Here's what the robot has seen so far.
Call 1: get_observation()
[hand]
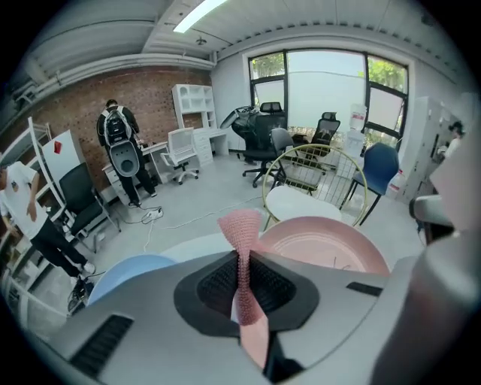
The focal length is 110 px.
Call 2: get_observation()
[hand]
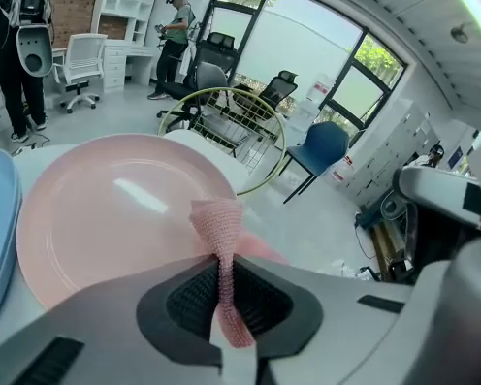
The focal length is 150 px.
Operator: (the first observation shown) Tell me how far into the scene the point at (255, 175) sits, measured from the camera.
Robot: 1.92 m.
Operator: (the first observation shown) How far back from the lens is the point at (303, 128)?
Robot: 2.14 m.
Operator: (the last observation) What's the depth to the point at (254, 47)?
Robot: 1.83 m.
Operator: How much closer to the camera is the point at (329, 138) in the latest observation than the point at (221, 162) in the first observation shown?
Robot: 1.26 m.
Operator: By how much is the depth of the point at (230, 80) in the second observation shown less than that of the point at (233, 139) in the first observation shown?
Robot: 0.68 m.
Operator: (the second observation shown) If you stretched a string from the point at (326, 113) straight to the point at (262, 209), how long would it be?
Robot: 2.30 m.
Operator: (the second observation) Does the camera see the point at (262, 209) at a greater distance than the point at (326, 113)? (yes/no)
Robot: No.
